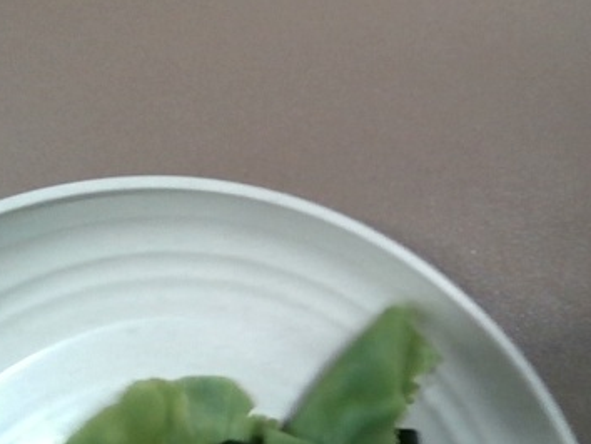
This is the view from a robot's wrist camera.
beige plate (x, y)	(69, 284)
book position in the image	not visible
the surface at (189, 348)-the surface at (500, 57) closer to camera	the surface at (189, 348)
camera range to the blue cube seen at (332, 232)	not in this picture
